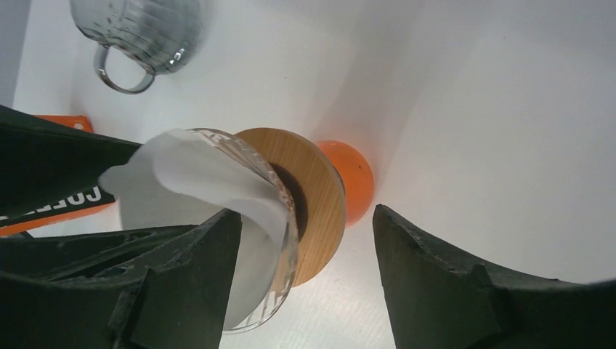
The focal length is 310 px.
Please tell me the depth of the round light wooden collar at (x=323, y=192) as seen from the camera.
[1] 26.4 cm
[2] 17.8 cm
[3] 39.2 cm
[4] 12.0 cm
[2]
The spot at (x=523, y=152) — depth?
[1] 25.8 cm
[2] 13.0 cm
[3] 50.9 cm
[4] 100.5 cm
[1]
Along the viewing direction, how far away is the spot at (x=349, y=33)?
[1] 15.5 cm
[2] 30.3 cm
[2]
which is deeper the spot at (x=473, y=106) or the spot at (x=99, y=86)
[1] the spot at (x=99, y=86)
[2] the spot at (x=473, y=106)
[1]
